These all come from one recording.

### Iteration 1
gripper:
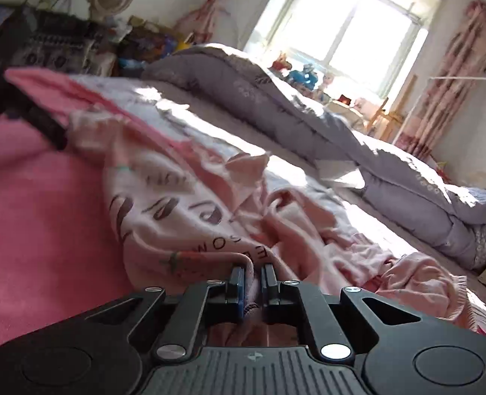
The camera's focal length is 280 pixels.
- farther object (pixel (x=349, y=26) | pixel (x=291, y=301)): pixel (x=349, y=26)
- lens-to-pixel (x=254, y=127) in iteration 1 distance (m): 1.0

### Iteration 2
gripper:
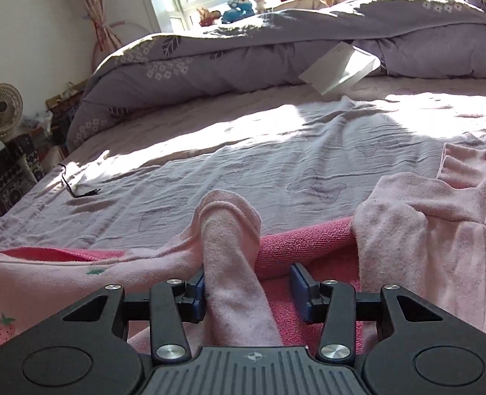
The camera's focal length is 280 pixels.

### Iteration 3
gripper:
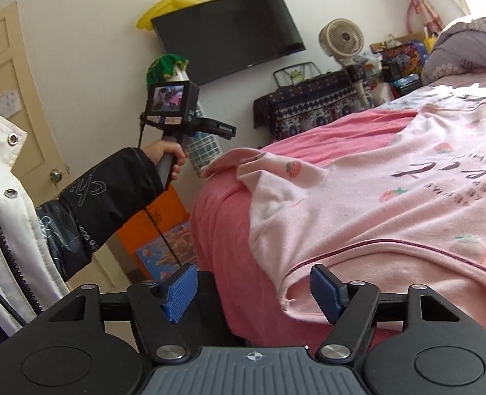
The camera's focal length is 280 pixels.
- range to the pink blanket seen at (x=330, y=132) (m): 0.6
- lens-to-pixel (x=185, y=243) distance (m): 1.5
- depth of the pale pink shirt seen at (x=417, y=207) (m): 0.2
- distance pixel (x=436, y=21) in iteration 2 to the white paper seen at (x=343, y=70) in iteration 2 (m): 0.3

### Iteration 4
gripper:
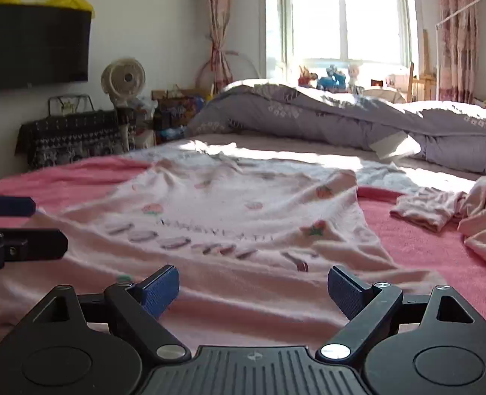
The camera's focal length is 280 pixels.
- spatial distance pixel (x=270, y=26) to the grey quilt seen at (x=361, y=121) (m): 2.1
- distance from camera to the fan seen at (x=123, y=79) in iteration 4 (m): 1.4
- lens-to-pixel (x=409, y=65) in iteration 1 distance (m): 2.1

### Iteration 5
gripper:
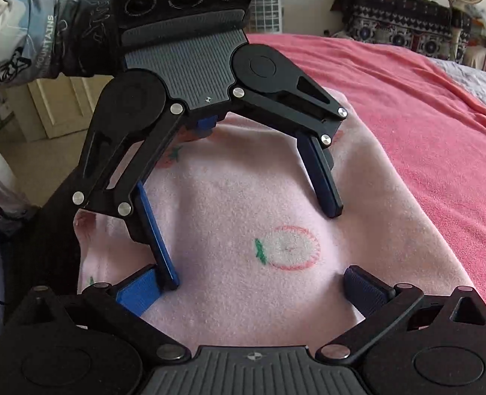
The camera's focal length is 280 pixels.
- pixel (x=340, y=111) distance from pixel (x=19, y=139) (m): 2.2
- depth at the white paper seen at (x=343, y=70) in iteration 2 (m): 0.5
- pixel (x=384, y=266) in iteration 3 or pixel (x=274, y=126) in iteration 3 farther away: pixel (x=274, y=126) in iteration 3
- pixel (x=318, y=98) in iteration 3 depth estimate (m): 1.6
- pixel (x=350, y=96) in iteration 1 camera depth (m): 2.4
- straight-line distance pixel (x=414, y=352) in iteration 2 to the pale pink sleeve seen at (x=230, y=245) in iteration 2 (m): 0.1
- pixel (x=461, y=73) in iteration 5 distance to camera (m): 0.4
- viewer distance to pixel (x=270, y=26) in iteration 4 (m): 2.4
